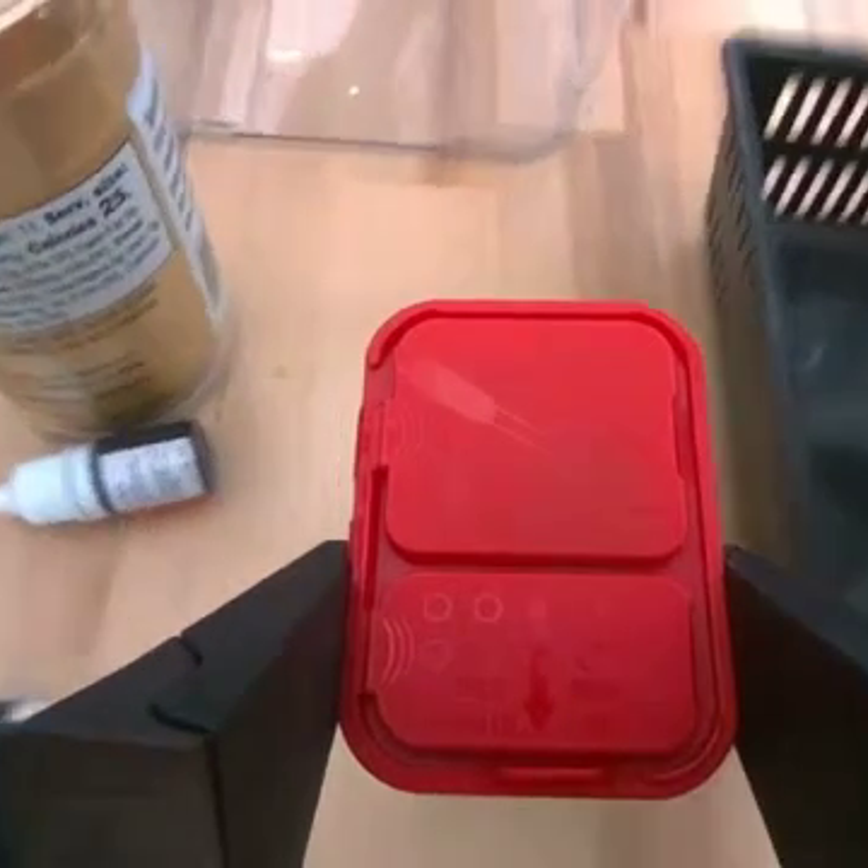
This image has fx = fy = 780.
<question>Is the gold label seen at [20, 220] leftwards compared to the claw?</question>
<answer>yes</answer>
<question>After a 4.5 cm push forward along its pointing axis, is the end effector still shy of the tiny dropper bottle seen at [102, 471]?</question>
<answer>yes</answer>
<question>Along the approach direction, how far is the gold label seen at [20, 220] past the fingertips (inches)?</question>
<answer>1.0</answer>
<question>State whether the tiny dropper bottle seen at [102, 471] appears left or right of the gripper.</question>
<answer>left</answer>
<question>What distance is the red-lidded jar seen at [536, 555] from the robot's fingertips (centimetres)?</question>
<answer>1.4</answer>
